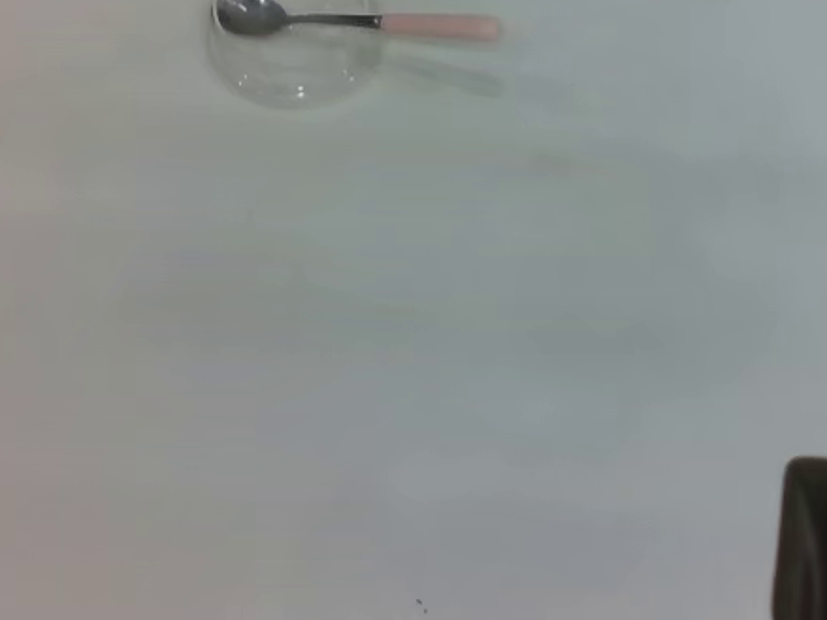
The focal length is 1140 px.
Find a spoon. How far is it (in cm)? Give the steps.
Pixel: (243, 12)
Endpoints: (218, 9), (495, 40)
Size in pixels = √((495 − 218)² + (40 − 9)²) = 279 px
True size ≈ 13.4 cm
Distance = focal length × true size ÷ size in pixels = 1140 × 13.4 ÷ 279 = 54.8 cm
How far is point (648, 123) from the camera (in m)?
0.54
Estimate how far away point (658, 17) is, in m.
0.57
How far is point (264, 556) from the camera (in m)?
0.44
